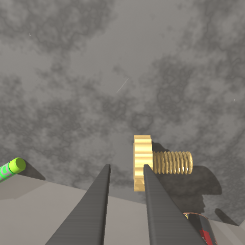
> Depth reading at the bolt at (159, 161)? Answer in a sentence.
The bolt at (159, 161) lies at roughly 185 mm from the camera.
> How far away does the point at (201, 207) sit from the point where this was shot? Answer in a sentence.
The camera's distance to the point at (201, 207) comes out to 251 mm.
> What's the z-distance of the point at (159, 162) from the camera? Answer in a sentence.
The camera sees the point at (159, 162) at a depth of 185 mm.
> Estimate the distance between the camera and the point at (75, 4). Answer in a sentence.
In this image, the depth of the point at (75, 4) is roughly 156 mm.
> Quick one: depth of the point at (35, 169)? Answer in a sentence.
In camera coordinates, the point at (35, 169) has a depth of 229 mm.
> Estimate how far from the lens the point at (242, 243) is. Answer in a sentence.
Seen from the camera, the point at (242, 243) lies at a depth of 286 mm.
